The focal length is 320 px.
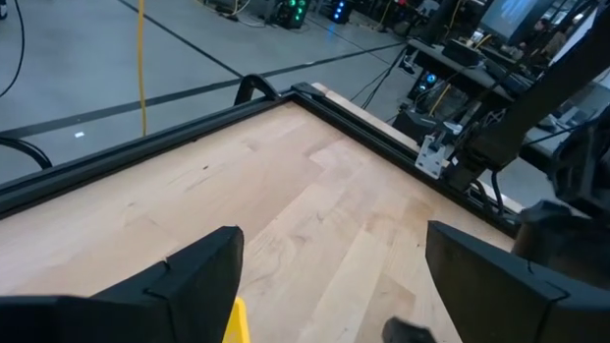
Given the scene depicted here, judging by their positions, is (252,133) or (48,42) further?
(48,42)

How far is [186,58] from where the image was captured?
102.69 inches

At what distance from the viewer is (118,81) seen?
6.552ft

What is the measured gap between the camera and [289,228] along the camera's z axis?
0.376m

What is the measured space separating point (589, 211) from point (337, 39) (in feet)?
17.504

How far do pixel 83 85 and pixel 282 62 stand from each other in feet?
6.497

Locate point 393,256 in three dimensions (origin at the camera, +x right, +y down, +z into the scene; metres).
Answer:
(0.114, 0.109, 0.408)

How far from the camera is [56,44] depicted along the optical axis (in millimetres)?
2046

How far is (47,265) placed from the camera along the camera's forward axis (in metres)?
0.243

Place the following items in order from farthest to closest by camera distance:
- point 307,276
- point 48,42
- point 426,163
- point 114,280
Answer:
point 48,42 → point 426,163 → point 307,276 → point 114,280

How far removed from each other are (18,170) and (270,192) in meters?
1.298

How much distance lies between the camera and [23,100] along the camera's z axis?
1.559 m

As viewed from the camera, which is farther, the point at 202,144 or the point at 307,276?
the point at 202,144

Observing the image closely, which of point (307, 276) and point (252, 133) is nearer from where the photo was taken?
point (307, 276)

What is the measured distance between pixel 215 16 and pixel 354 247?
4010mm

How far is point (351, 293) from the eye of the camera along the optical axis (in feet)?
1.104

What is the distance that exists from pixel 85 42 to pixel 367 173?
248.2 centimetres

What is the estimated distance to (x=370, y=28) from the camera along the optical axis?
18.763 ft

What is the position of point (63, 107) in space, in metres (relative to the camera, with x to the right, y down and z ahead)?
(-1.246, -0.329, 1.627)

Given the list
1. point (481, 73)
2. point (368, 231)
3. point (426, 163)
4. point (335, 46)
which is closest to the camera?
point (368, 231)

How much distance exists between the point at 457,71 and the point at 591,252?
37.93 inches

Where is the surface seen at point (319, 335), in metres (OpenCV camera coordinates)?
(0.013, 0.149, 0.285)

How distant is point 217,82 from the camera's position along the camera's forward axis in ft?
8.176
